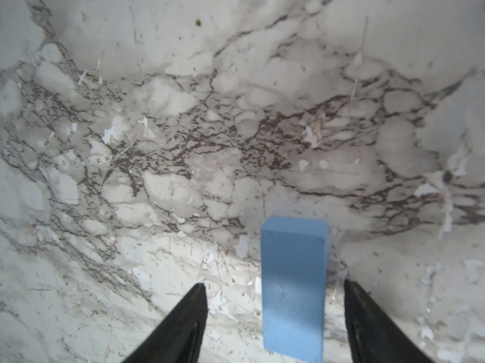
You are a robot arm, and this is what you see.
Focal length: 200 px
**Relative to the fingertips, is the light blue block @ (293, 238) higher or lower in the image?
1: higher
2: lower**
1

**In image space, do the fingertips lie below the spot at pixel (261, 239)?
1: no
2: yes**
2

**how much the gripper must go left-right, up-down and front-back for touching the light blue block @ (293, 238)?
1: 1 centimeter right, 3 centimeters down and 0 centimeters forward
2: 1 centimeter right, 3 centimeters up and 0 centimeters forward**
2

